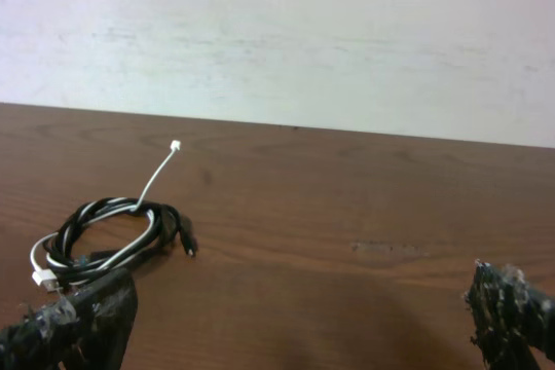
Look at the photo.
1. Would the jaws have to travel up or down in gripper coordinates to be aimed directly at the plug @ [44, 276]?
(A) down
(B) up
(A)
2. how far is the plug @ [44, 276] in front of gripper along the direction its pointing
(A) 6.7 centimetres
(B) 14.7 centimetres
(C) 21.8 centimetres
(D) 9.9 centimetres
(B)
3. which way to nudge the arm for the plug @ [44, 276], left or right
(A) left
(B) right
(A)
